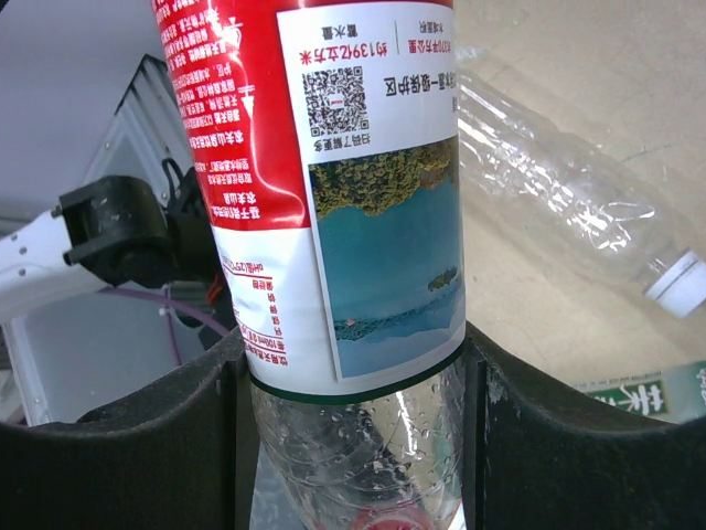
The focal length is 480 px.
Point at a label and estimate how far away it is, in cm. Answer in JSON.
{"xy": [313, 85], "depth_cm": 7.8}
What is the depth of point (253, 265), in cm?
9.1
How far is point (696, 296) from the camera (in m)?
0.231
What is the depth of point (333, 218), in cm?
8.5
